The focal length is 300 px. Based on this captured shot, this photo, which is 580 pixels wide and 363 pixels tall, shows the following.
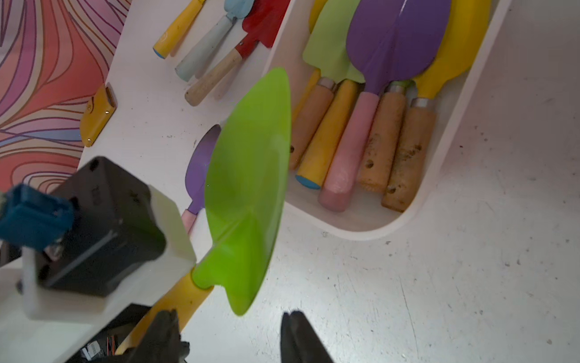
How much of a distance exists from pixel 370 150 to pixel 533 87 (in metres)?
0.118

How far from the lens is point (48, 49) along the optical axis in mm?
509

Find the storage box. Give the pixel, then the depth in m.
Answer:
[502,6], 0.208 m

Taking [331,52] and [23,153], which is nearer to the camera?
[331,52]

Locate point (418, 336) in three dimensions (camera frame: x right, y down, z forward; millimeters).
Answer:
(95, 111, 264)

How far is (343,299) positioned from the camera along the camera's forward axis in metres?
0.292

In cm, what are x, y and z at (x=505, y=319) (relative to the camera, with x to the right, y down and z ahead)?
(14.3, 8.6, 24.4)

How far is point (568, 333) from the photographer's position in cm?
23.0

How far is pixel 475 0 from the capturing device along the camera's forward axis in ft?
0.793

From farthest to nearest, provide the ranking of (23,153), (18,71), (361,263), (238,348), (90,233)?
(23,153) → (18,71) → (238,348) → (361,263) → (90,233)

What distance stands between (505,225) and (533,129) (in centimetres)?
6.7

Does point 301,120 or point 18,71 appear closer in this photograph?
point 301,120

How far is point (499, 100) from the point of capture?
261mm

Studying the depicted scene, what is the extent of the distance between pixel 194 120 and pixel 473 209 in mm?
336

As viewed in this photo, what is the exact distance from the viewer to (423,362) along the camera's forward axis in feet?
0.855

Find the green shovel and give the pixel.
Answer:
(247,188)

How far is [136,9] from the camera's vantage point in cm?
54.8

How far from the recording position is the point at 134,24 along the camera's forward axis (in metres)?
0.542

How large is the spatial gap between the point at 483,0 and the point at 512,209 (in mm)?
142
